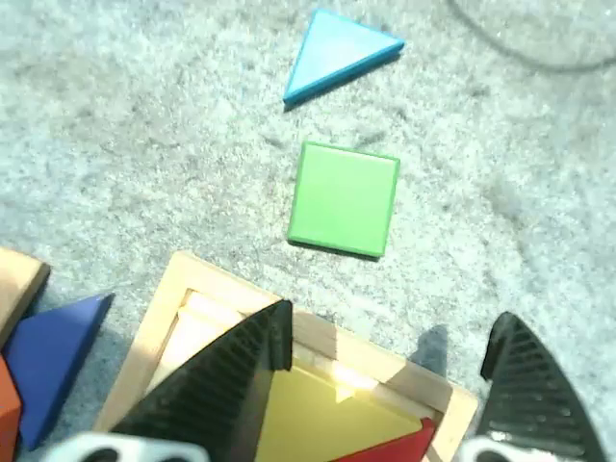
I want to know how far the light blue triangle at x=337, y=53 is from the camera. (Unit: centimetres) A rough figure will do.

about 15 centimetres

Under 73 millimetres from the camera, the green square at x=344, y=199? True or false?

false

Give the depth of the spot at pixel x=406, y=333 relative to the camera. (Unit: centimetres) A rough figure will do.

about 16 centimetres

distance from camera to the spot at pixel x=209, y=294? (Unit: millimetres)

about 157 millimetres

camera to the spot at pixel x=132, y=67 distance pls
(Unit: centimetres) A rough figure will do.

about 16 centimetres

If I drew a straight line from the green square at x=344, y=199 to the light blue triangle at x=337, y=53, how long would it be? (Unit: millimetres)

about 51 millimetres

